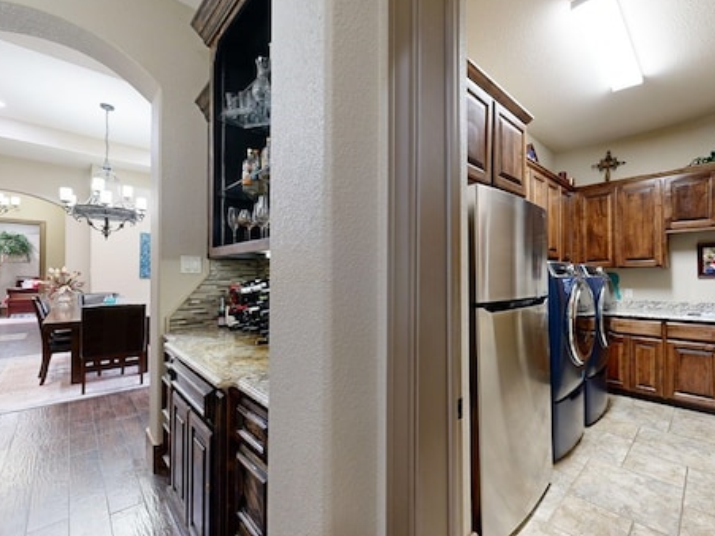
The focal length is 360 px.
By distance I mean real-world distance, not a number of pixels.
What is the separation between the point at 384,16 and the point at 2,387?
5.27 metres

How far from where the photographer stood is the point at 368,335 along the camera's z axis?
0.78 metres

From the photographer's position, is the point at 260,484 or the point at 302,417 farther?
the point at 260,484

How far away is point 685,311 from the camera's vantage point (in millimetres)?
3225

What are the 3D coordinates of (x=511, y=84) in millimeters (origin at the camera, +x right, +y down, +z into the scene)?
(1306, -1529, 2888)

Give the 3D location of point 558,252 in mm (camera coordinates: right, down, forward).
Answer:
(2115, -155, 3494)

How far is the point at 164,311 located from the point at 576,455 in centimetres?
280

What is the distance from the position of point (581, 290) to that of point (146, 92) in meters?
3.26

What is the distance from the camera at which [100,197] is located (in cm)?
511

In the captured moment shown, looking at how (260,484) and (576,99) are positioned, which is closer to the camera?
(260,484)

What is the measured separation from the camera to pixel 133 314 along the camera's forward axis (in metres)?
4.19

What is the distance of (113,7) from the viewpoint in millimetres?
2366

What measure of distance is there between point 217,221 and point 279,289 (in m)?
1.75

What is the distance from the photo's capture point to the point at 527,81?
281 centimetres

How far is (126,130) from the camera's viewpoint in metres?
5.80

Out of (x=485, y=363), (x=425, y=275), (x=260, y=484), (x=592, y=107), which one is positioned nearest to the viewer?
(x=425, y=275)

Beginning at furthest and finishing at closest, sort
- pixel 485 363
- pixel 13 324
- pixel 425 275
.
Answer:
1. pixel 13 324
2. pixel 485 363
3. pixel 425 275

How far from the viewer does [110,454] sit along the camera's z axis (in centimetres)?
269

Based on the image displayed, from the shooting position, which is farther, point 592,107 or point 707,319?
point 592,107

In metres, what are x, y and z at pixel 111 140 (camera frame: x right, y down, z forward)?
(-3.69, -1.95, 6.21)

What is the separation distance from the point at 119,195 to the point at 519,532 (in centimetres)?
700

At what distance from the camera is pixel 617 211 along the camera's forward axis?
11.5 feet

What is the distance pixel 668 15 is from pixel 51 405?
5655 millimetres
